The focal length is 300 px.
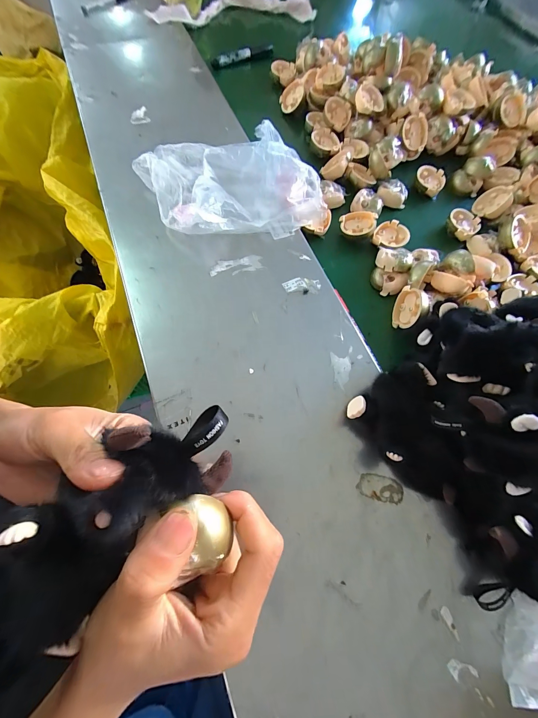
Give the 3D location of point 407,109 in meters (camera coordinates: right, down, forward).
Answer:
(0.228, -0.410, 0.489)

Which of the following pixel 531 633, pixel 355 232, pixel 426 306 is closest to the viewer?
pixel 531 633

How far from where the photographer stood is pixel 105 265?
24.83 inches

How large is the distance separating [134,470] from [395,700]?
10.59 inches

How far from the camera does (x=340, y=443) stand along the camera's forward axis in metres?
0.29

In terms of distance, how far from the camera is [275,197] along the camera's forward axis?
1.299ft

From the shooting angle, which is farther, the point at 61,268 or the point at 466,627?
the point at 61,268

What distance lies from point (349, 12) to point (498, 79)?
0.95m

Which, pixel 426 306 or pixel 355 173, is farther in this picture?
pixel 355 173

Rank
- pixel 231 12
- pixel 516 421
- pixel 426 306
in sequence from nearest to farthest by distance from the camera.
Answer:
pixel 516 421
pixel 426 306
pixel 231 12

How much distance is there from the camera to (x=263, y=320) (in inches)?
13.79

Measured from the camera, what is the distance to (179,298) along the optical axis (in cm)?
36.3

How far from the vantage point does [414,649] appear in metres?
0.24

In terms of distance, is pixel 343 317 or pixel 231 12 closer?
pixel 343 317

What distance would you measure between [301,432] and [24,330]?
1.618 feet

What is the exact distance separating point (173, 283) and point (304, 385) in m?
0.21

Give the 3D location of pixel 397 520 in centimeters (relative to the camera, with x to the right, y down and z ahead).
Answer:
(11.7, 14.7, 27.1)

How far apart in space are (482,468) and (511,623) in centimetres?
12.8

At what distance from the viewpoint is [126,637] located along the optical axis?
13.2cm

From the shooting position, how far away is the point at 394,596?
0.25m

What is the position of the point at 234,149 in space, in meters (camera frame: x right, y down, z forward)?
(-0.045, -0.277, 0.392)

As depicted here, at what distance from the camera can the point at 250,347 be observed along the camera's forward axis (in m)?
0.33

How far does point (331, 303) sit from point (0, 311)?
1.767ft
